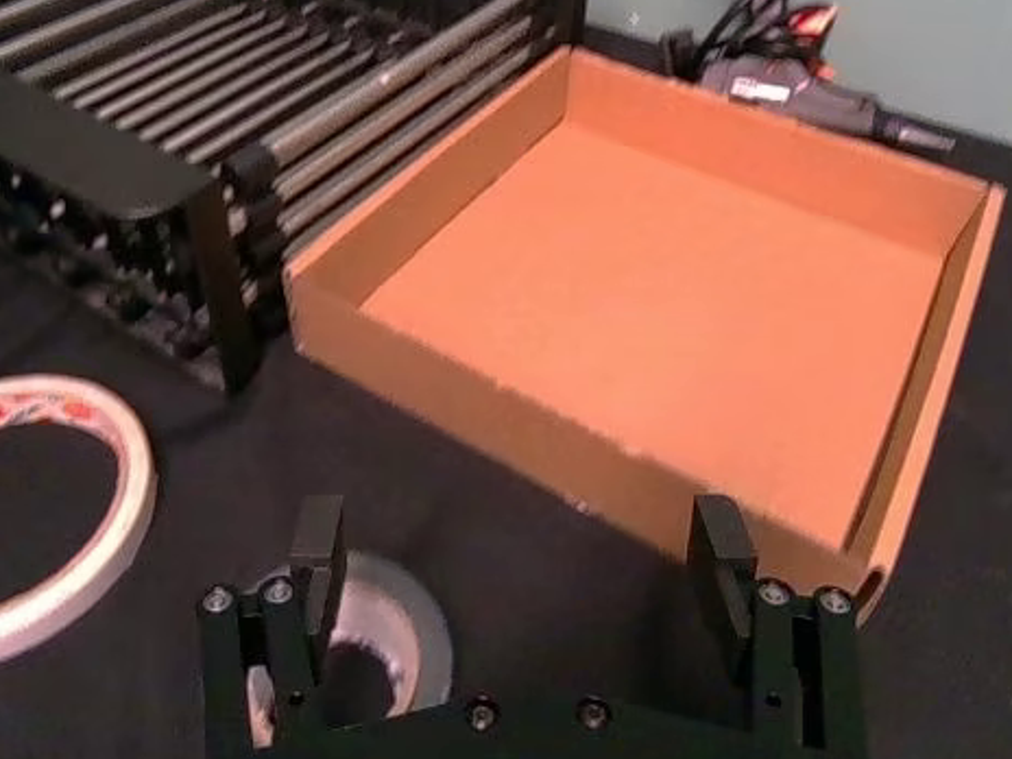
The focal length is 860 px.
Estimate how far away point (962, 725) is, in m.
0.223
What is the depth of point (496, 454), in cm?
28.0
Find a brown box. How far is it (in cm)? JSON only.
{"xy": [655, 293], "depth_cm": 34.5}
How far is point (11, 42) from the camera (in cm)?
39.5
